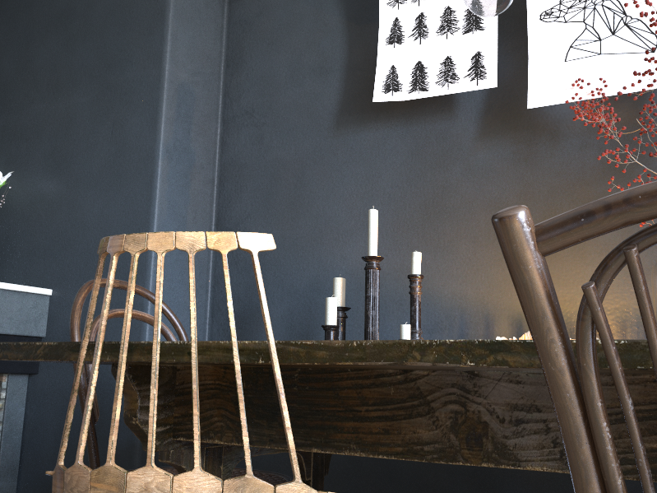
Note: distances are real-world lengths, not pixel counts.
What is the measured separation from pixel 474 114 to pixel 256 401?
1.31 meters

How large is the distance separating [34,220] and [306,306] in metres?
1.14

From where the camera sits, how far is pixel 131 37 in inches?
104

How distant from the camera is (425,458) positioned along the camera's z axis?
42.3 inches

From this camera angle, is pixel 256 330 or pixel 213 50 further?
pixel 213 50

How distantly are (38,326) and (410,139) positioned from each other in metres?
1.46

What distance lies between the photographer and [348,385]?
3.80 ft

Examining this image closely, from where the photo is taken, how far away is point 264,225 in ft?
8.41

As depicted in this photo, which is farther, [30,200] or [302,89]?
[30,200]

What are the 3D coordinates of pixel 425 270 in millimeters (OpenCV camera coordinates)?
(294, 72, 2217)

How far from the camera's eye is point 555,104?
6.87 feet

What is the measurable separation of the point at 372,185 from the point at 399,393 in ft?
4.33

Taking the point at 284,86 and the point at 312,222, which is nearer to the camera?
the point at 312,222

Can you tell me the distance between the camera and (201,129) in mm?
2661

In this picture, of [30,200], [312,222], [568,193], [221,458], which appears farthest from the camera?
[30,200]

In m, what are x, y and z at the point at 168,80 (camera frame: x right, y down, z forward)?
(-0.56, -0.58, 2.53)

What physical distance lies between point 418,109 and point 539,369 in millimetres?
1590

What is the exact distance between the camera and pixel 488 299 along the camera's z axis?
210 cm

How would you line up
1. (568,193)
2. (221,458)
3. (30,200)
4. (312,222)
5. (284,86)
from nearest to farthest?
(221,458)
(568,193)
(312,222)
(284,86)
(30,200)

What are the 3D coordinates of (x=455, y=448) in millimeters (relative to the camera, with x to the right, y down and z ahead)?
(181, 290, 1053)

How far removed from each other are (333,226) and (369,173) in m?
0.21

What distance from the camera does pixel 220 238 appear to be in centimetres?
87

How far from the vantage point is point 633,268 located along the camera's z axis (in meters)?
0.50
